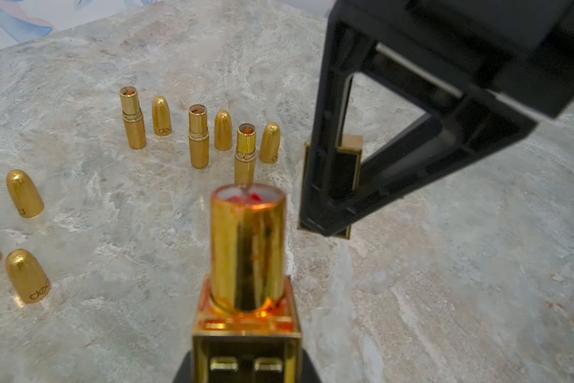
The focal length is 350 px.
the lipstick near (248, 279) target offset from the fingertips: right by 0.0cm, up by 3.4cm, back by 0.7cm
